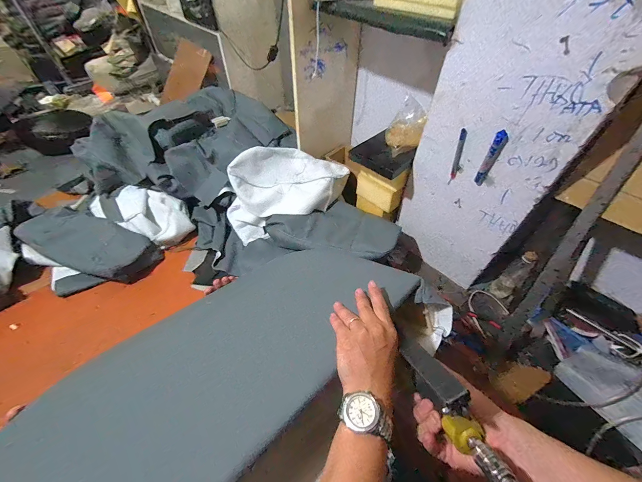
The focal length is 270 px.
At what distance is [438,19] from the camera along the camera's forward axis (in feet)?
1.93

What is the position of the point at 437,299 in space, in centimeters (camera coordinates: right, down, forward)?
(19.7, 10.0, 46.5)

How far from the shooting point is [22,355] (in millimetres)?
747

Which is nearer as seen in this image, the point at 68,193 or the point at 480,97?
the point at 480,97

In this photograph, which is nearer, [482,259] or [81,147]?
[482,259]

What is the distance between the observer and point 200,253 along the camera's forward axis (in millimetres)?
978

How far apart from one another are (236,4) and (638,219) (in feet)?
4.48

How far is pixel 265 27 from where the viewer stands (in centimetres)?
112.8

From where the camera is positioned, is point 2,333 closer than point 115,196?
Yes

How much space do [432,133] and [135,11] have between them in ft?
6.14

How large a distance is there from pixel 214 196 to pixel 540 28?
97.2cm

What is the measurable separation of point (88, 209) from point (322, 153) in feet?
3.02

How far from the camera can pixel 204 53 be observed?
47.64 inches

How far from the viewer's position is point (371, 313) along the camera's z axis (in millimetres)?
406

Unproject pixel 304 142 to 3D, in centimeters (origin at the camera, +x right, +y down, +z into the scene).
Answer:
(-6.5, -37.7, 105.5)

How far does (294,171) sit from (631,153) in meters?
0.86

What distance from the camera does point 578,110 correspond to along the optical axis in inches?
19.32

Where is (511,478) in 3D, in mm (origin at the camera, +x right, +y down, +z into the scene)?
(179, 224, 258)

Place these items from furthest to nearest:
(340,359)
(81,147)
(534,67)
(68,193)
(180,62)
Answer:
1. (180,62)
2. (68,193)
3. (81,147)
4. (534,67)
5. (340,359)

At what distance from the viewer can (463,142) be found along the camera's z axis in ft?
2.19

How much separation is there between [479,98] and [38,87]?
2.24m

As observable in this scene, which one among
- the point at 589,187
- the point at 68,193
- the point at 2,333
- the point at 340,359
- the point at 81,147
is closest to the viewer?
the point at 340,359

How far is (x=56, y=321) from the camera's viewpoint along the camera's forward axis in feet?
2.67
